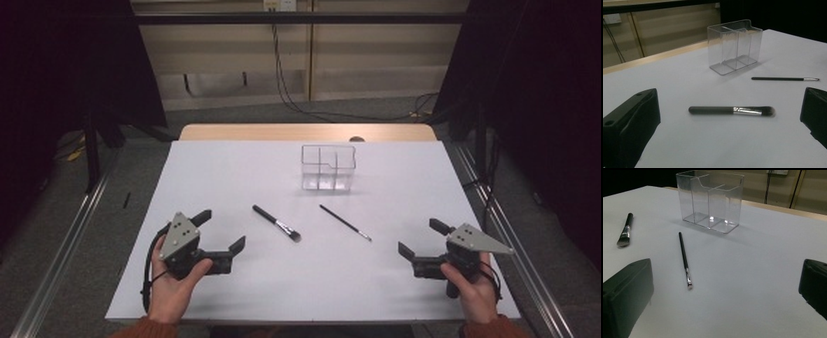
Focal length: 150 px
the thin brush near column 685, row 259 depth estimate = 23.5 cm
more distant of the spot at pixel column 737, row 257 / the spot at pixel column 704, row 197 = The spot at pixel column 704, row 197
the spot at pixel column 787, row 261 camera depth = 23.8 cm
